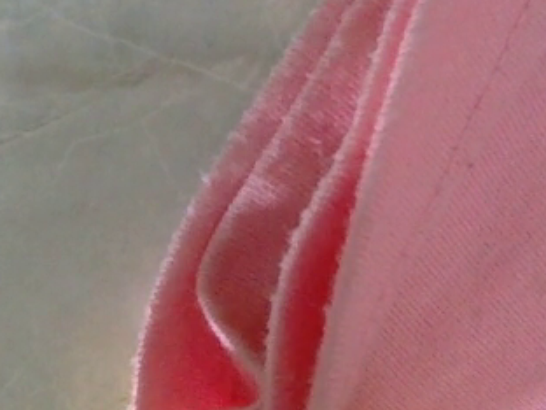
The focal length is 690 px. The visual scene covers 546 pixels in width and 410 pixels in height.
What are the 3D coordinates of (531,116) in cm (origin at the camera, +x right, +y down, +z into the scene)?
(3.0, -1.0, 8.0)

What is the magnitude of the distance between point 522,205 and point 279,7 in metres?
0.037

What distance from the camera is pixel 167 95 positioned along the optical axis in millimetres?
75

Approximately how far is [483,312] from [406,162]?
2.4 cm

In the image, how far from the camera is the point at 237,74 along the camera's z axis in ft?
0.249

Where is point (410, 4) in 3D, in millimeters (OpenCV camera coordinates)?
(14, -20, 70)

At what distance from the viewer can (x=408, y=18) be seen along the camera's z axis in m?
0.070

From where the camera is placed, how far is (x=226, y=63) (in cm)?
7.5

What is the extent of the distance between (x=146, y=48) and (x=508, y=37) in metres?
0.040

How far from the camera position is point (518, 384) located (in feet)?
0.291

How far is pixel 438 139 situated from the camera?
0.076 m

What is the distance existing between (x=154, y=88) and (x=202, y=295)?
23mm

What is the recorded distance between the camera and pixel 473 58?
7.5 centimetres

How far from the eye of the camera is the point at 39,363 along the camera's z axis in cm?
8.1

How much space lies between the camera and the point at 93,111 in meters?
0.074

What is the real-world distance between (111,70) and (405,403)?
5.3 centimetres

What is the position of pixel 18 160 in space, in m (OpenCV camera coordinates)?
(-0.027, -0.005, 0.074)
